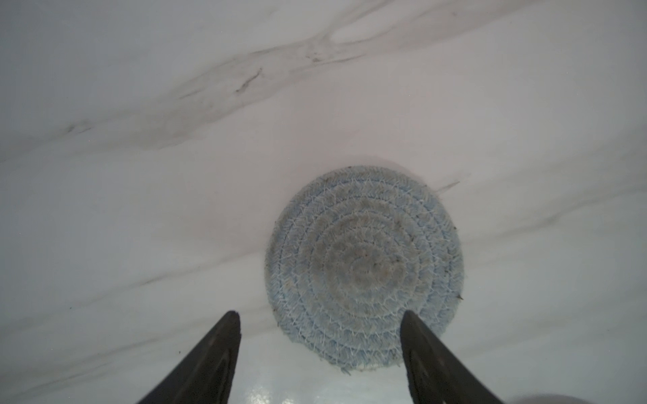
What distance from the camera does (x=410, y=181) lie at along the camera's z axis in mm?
131

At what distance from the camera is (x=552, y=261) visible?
125mm

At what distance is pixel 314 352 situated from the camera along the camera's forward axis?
0.426 ft

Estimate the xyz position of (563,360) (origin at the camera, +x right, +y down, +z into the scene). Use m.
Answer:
(0.132, 0.083, 0.123)

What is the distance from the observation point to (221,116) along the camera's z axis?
5.51 inches

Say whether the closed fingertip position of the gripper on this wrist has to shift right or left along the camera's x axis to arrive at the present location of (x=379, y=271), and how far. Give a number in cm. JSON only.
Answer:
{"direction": "right", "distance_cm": 3.5}

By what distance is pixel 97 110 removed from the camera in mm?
145

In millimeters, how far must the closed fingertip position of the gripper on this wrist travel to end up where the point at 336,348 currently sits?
47

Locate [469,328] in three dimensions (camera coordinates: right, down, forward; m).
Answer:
(0.083, 0.069, 0.126)

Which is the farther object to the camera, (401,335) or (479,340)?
(479,340)

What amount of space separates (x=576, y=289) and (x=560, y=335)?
2.5cm

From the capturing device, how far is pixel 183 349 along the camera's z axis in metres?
0.134

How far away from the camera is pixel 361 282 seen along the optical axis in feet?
0.425

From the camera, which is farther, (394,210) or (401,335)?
(394,210)

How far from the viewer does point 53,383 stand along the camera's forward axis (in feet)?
0.450

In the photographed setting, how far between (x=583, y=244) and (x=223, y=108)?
8.63 inches

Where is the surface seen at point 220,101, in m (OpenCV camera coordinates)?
(-0.062, -0.055, 0.140)

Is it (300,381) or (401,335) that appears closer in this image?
(401,335)

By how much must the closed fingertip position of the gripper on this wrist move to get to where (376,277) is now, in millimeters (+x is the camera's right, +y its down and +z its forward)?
(33, -8, 35)

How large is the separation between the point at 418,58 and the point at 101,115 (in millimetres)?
200

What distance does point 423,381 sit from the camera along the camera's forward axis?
0.080m

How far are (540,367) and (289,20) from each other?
235mm

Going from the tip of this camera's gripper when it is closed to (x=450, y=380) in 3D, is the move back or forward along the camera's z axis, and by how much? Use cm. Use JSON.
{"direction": "back", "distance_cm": 3.3}

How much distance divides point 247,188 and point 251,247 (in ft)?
0.109

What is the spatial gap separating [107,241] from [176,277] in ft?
0.162
